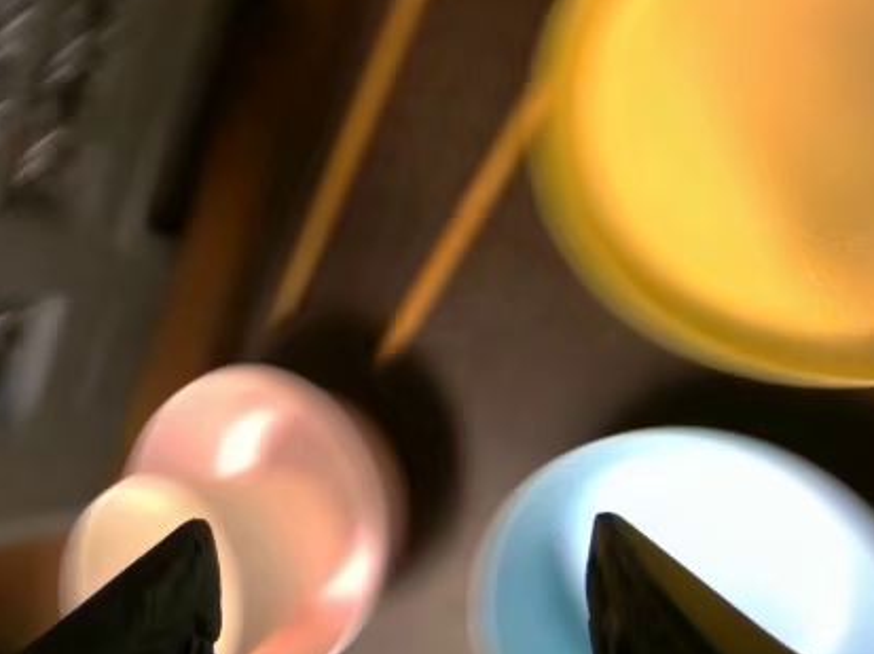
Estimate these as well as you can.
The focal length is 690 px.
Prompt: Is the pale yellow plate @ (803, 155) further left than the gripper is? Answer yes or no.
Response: No

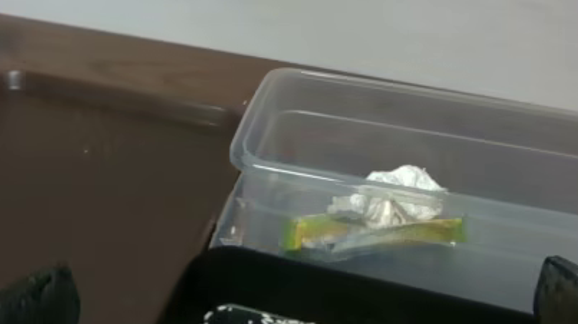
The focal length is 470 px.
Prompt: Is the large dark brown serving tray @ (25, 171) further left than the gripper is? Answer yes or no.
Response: Yes

